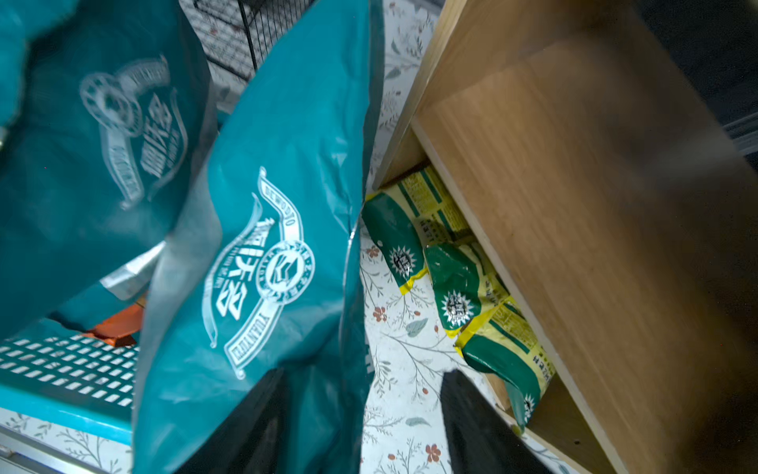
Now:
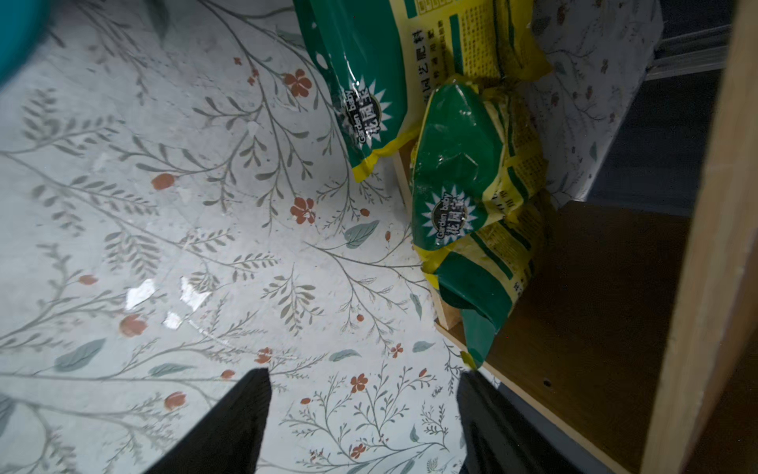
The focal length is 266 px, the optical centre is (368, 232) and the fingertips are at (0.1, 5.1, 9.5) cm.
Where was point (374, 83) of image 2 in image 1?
[404, 246]
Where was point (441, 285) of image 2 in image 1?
[466, 355]
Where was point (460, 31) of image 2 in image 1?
[445, 214]
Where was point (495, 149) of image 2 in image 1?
[470, 268]
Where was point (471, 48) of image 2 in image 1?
[453, 219]
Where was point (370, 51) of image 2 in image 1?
[400, 234]
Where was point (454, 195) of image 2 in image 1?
[455, 295]
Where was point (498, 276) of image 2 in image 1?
[515, 351]
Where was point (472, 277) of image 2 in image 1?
[493, 351]
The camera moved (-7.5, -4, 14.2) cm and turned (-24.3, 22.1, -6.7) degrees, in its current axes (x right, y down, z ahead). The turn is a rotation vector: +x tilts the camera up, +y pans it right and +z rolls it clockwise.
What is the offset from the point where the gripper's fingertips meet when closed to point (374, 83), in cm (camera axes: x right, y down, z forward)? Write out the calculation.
In image 1: (404, 246)
Lens distortion: small
Without the rotation = (404, 246) rotated by (24.3, -22.1, 6.7) degrees = (302, 124)
Parallax in x = 302 - 374 = -72 px
Pixels from centre = 302 - 368 = -66 px
Depth = (focal length · move right - pixels from centre · move ahead) / parallax = (266 · (-7.5) - (-66) · 14.2) / (-72) = (-1995 - (-937.2)) / (-72) = -1057.8 / (-72) = 14.7 cm
Right of the camera ≈ 0.3 cm
Down from the camera ≈ -7.7 cm
From the fingertips = (right, down, depth) - fingertips = (0.3, -7.7, 14.7) - (0.1, 5.1, 9.5) = (0.2, -12.8, 5.2) cm
Between the fingers? no
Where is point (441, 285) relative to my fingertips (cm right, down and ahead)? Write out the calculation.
In image 1: (466, 355)
Lens distortion: small
Without the rotation = (466, 355) rotated by (24.3, -22.1, 6.7) degrees = (348, 234)
Parallax in x = 348 - 441 = -93 px
Pixels from centre = 348 - 368 = -20 px
Depth = (focal length · move right - pixels from centre · move ahead) / parallax = (266 · (-7.5) - (-20) · 14.2) / (-93) = (-1995 - (-284)) / (-93) = -1711 / (-93) = 18.4 cm
Right of the camera ≈ 5.1 cm
Down from the camera ≈ 3.4 cm
From the fingertips = (right, down, depth) - fingertips = (5.1, 3.4, 18.4) - (0.1, 5.1, 9.5) = (5.0, -1.7, 8.9) cm
Between the fingers? no
